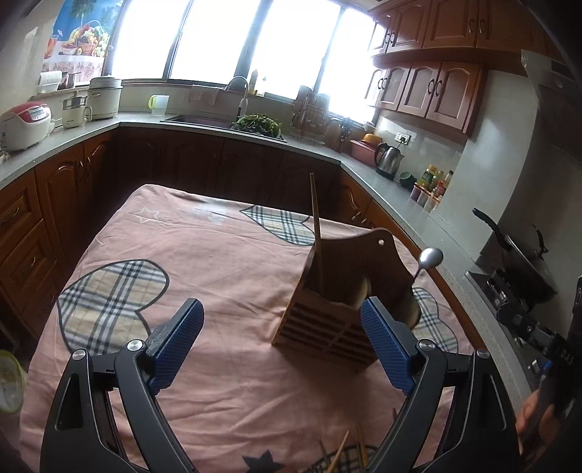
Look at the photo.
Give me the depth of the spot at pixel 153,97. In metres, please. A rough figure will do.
about 1.16 metres
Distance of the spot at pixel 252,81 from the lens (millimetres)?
about 1440 millimetres
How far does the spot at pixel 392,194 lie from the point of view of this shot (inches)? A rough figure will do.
about 40 inches
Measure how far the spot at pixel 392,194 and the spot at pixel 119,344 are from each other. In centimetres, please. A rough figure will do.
about 118 centimetres
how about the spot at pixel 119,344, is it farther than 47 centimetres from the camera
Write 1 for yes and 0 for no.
0
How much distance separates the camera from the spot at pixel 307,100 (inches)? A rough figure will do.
about 56 inches
